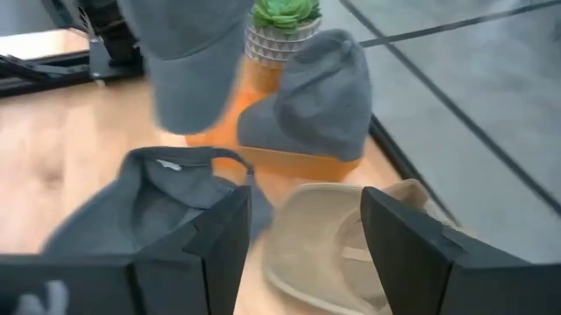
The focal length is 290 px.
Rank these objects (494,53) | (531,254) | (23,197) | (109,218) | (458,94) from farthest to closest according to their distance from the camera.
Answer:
(494,53) → (458,94) → (531,254) → (23,197) → (109,218)

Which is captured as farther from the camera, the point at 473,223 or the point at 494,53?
the point at 494,53

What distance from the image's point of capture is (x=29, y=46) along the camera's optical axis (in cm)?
59.1

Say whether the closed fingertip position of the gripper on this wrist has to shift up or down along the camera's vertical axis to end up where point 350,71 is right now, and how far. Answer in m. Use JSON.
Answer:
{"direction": "up", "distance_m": 0.125}

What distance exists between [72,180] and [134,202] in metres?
0.139

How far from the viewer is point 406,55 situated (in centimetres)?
210.2

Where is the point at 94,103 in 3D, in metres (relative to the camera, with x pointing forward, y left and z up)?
(0.519, 0.341, 0.097)

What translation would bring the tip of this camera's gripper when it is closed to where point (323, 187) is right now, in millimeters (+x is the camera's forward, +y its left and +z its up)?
(269, -46, -22)

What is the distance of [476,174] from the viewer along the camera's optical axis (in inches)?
59.56

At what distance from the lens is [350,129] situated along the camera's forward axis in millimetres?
371

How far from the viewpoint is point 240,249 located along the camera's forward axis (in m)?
0.087

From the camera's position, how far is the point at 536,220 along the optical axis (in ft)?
4.510

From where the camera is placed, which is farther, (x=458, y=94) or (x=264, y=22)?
(x=458, y=94)

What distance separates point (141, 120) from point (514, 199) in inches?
68.21

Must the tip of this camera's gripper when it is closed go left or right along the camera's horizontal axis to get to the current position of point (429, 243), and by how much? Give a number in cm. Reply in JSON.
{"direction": "right", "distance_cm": 2.4}

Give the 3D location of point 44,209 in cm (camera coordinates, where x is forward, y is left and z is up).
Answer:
(39.4, 32.8, -7.4)

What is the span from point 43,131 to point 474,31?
115.47 inches

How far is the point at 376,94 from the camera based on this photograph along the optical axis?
6.018 ft

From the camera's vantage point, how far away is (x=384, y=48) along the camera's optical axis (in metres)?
2.140

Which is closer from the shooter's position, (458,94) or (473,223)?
(473,223)

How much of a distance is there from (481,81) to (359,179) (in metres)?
2.072

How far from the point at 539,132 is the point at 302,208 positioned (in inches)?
80.73

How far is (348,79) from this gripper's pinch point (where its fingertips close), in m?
0.282

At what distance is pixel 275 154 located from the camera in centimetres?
39.9

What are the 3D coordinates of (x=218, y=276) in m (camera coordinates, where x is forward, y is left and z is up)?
(0.068, 0.015, -0.029)

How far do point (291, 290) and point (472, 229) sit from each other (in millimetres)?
1355

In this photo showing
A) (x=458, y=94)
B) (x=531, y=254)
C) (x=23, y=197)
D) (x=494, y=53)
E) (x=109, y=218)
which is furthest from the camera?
(x=494, y=53)
